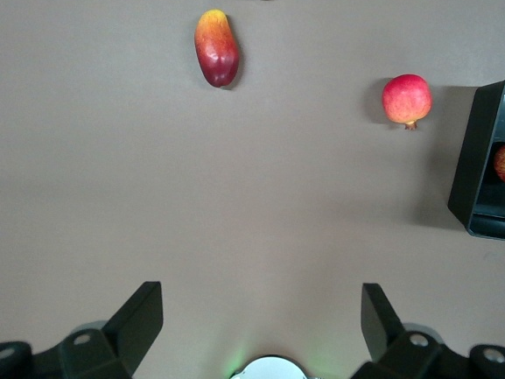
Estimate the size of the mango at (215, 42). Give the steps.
Real size ≈ 11.8 cm
Edges: (206, 11), (227, 85)
Apparent size = √((227 - 206)² + (85 - 11)²) = 77 px
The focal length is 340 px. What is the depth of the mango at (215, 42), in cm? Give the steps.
Distance = focal length × real size / apparent size = 340 × 11.8 / 77 = 52.1 cm
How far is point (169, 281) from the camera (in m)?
0.686
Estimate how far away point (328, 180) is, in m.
0.621
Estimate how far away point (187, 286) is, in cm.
68.5
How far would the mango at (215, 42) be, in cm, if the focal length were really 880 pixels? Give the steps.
Distance = focal length × real size / apparent size = 880 × 11.8 / 77 = 134.9 cm
